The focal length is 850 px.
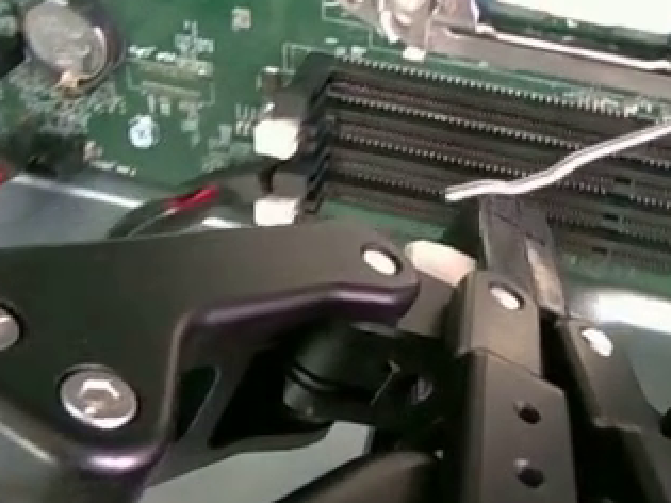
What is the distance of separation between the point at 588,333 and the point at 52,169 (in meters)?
0.15

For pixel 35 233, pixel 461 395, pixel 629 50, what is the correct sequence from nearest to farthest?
pixel 461 395
pixel 629 50
pixel 35 233

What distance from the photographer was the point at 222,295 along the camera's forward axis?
0.09m

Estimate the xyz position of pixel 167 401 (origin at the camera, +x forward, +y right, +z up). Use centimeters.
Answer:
(7.6, -1.5, -1.3)

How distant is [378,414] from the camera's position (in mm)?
113

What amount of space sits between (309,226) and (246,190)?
0.08 meters

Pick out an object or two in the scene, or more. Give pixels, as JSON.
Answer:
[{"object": "thin silver wire locking lever", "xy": [633, 143]}]

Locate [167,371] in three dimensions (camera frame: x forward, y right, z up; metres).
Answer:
(0.079, -0.015, -0.011)

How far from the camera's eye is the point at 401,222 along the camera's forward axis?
0.21m

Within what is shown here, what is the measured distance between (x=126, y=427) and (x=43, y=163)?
6.48 inches

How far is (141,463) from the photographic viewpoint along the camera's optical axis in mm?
71

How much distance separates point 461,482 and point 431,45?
0.12 metres

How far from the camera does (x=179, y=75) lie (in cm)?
20.6

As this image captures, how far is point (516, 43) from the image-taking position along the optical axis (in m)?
0.17

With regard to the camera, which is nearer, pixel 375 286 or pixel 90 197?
pixel 375 286

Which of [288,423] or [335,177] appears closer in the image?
[288,423]

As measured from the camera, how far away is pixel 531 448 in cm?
8.5

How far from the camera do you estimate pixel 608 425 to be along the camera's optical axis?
0.333 feet
